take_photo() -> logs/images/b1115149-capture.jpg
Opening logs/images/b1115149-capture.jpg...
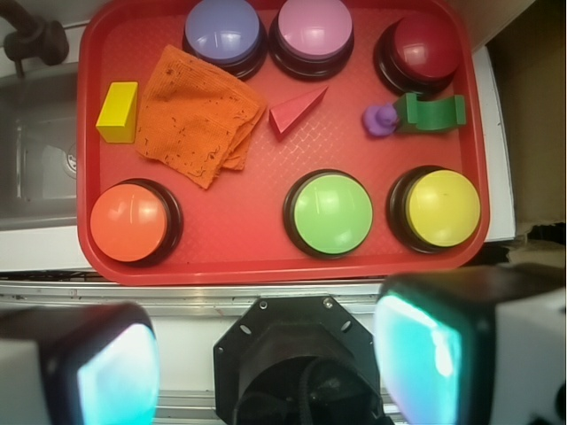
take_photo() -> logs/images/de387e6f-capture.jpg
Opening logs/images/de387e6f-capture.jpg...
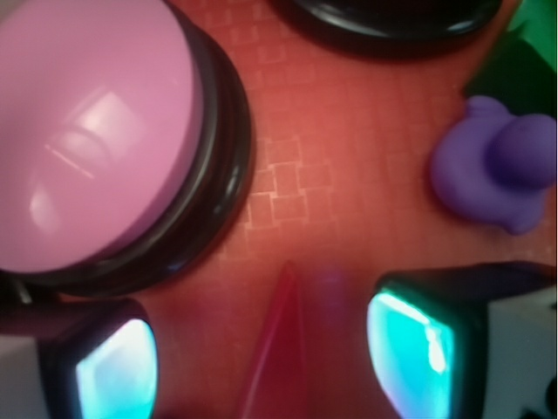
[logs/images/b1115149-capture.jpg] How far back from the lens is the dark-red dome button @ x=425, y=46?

Somewhere near 26.5 cm.

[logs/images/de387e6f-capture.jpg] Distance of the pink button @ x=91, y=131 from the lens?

Depth: 5.6 cm.

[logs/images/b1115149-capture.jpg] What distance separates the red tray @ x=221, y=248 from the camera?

29.0 cm or so.

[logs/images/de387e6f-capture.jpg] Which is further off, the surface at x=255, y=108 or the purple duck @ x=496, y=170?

The surface at x=255, y=108 is the farther one.

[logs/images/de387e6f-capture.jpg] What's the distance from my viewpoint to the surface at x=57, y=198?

About 5.5 cm from the camera.

